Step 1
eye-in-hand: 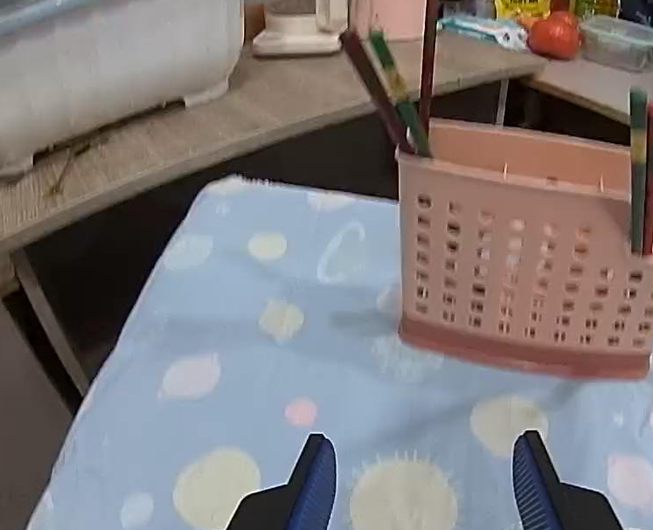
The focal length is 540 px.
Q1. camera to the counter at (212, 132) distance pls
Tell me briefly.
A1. Approximately 56.9 cm.

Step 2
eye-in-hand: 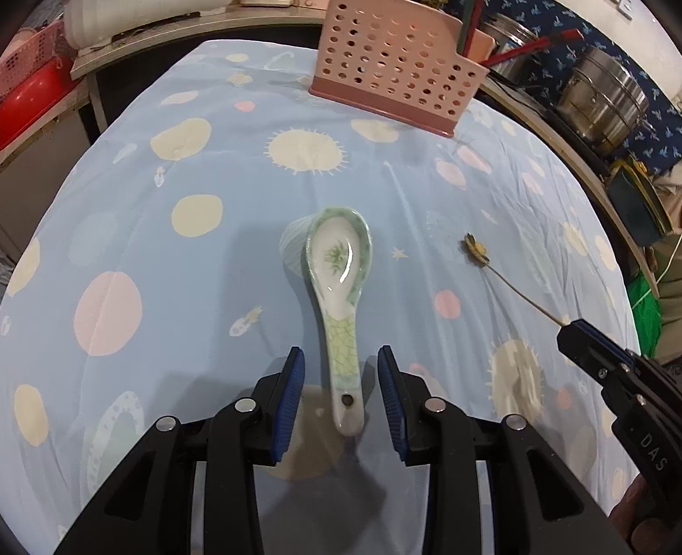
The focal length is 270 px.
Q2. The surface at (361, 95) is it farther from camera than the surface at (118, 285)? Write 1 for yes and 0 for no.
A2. 1

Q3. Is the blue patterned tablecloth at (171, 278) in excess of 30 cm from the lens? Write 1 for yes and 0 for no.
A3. 0

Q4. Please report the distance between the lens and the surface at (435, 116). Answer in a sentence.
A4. I'd estimate 27.0 cm.

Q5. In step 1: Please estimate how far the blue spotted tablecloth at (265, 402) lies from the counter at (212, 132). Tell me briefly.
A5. Just about 33.7 cm.

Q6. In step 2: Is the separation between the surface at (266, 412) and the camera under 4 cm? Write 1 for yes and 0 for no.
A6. 0

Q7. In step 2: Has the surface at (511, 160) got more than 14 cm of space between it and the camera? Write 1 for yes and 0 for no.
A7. 1

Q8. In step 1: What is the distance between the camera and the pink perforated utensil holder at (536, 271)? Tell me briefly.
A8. Close to 30.5 cm.

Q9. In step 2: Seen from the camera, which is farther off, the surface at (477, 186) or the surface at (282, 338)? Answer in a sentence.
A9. The surface at (477, 186) is more distant.

